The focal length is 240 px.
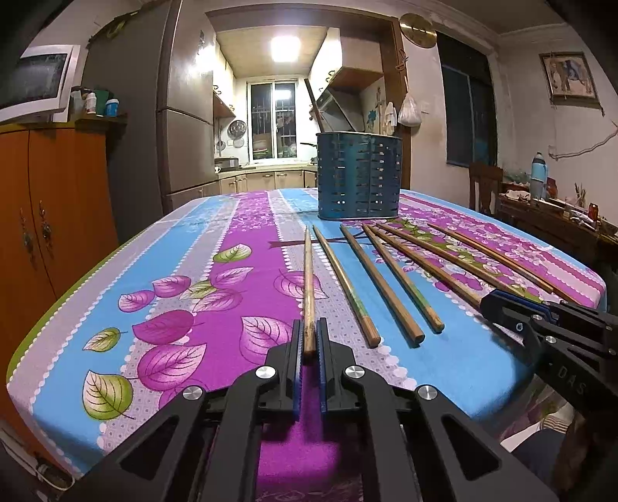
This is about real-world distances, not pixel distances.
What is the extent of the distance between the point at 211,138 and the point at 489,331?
143.5 centimetres

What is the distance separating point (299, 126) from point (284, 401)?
12.612 feet

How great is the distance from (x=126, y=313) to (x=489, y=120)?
2716 millimetres

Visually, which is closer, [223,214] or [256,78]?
[223,214]

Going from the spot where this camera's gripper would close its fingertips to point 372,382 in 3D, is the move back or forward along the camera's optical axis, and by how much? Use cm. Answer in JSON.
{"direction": "back", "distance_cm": 5.9}

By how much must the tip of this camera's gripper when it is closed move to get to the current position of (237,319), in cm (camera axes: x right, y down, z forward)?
(-4.6, 0.2, 1.7)

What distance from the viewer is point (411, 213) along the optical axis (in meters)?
0.42

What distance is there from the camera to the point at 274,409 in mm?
65

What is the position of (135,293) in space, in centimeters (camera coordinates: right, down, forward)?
(-15.6, 2.7, 17.3)

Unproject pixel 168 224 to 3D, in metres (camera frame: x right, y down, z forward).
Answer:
(-0.272, -0.076, 0.404)

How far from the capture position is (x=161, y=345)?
0.395 ft

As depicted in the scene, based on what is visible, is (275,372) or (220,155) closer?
(275,372)

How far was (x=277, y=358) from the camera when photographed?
9.0 cm

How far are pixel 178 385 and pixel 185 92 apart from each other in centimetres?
113.2

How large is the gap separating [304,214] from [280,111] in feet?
11.67

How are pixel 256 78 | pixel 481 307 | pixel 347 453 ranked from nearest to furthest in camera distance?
pixel 347 453 → pixel 481 307 → pixel 256 78

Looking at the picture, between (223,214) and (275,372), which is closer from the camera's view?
(275,372)

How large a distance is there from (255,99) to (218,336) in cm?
388.1

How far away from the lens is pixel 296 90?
2.99m

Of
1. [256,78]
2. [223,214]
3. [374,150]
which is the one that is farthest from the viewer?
[256,78]

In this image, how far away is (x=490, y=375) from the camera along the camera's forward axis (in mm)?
89

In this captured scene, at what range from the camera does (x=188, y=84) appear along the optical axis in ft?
2.43

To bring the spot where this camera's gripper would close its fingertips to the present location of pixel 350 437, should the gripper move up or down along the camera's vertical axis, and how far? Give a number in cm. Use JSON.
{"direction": "down", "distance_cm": 3.5}

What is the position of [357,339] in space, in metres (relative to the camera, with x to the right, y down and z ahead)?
(0.028, 0.044, 0.130)

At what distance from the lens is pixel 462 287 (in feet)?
0.54

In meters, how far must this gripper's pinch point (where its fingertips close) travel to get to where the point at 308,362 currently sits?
0.02

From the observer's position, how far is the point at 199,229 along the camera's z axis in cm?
35.2
